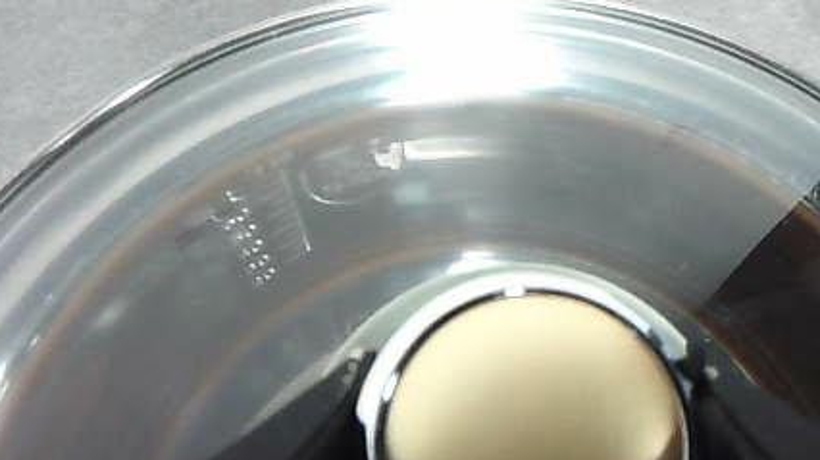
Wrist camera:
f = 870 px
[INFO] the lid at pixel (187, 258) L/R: Left.
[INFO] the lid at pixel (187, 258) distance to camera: 178 mm.
